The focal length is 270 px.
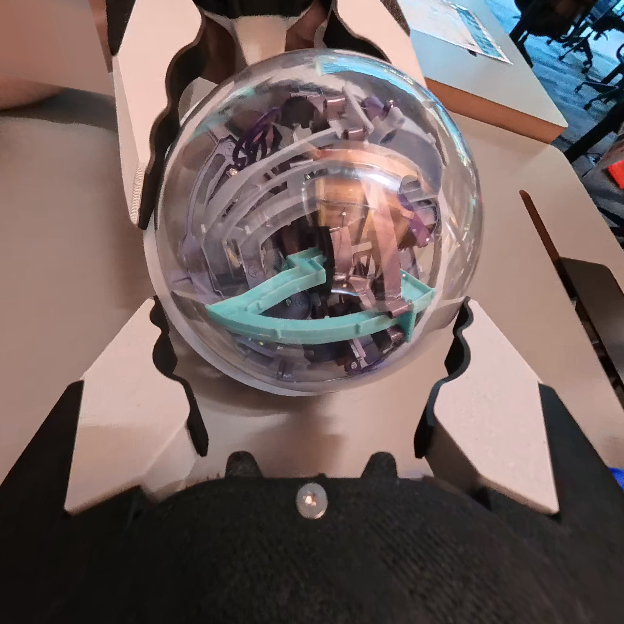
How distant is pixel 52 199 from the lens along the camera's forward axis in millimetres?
200

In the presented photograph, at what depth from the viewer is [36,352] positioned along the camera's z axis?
0.528 ft

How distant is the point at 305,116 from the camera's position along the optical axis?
10.2 centimetres

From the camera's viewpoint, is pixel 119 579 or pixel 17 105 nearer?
pixel 119 579

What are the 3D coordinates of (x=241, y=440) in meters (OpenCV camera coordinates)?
(-0.045, 0.081, 0.174)

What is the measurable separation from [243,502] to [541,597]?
1.84 inches

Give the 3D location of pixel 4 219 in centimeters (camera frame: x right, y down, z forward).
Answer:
(-20.8, -6.3, 18.5)

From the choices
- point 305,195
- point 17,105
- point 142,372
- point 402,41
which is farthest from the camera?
point 17,105

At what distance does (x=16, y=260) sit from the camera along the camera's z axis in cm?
17.7

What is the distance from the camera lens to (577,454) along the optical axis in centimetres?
6.2

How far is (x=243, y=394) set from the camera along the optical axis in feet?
0.608

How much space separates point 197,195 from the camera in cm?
10.8

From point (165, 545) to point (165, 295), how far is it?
3.79 inches

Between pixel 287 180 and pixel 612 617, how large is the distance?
12.4 cm

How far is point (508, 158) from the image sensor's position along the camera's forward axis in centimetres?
44.1

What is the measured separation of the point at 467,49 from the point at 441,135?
2.110ft

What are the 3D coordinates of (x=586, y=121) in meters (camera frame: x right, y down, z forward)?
(2.848, -1.982, 2.844)

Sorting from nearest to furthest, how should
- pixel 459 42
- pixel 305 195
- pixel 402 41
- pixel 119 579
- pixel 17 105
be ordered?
pixel 119 579 < pixel 305 195 < pixel 402 41 < pixel 17 105 < pixel 459 42

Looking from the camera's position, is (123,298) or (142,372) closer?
(142,372)

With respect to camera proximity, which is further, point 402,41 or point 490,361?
point 402,41

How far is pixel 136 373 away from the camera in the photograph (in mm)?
80

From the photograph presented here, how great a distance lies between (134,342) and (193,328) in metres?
0.029

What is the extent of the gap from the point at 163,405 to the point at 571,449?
0.321ft
